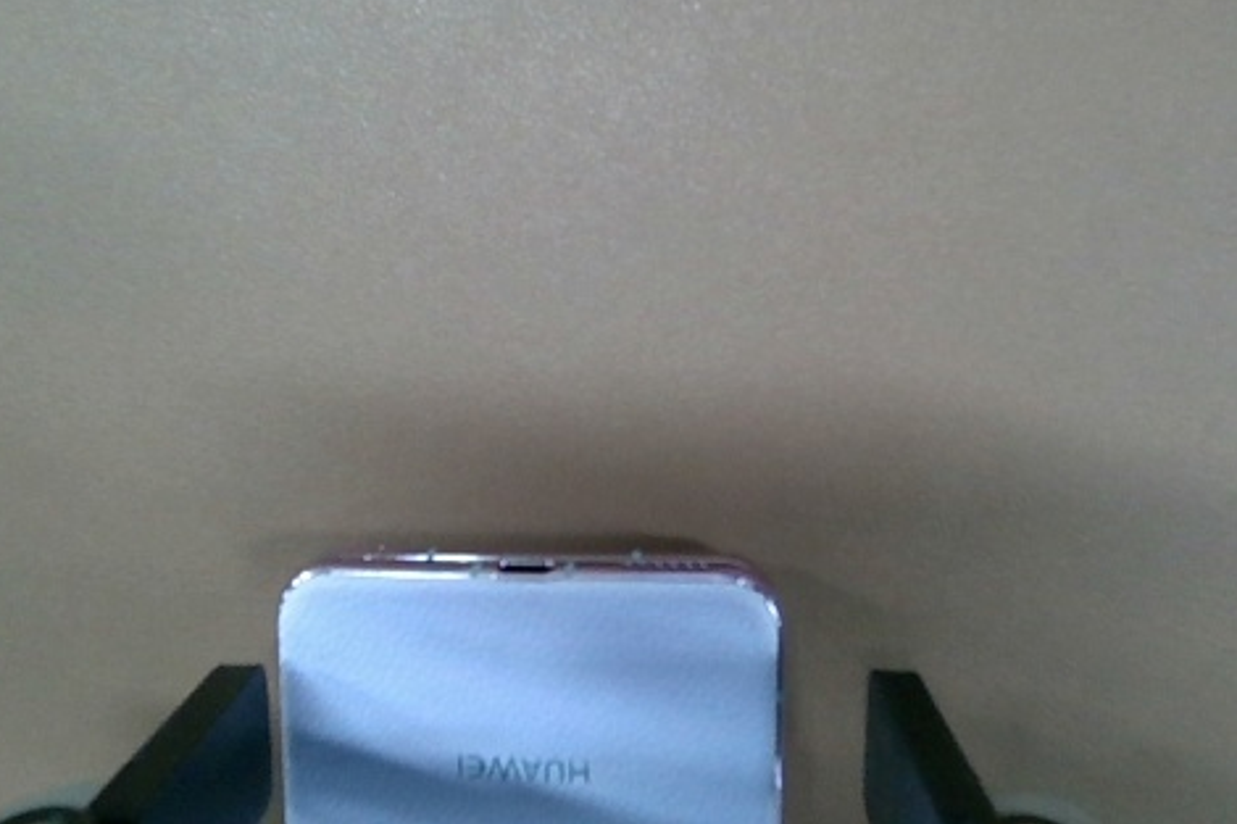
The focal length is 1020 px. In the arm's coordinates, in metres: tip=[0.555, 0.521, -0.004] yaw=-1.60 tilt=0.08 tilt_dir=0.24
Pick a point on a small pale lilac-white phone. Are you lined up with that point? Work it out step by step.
Small pale lilac-white phone: pixel (532, 770)
Where the gripper would land: (576, 696)
Gap right in the picture ≈ -0.004 m
Gap up in the picture ≈ -0.002 m
Picture right, in the arm's axes = (cos(yaw), sin(yaw)) = (cos(-1.60), sin(-1.60)) = (-0.029, -1.000)
Picture up, in the arm's axes = (-sin(yaw), cos(yaw)) = (1.000, -0.029)
Move = gap right × picture right + gap up × picture up = -0.004 × (-0.029, -1.000) + (-0.002) × (1.000, -0.029) = (-0.002, 0.004) m
Goal = tip + move = (0.555, 0.521) + (-0.002, 0.004) = (0.553, 0.525) m
Distance to move = √((-0.002)² + 0.004²) = 0.004 m
Lined up (within 0.02 m)? 0.004 < 0.02, so yes
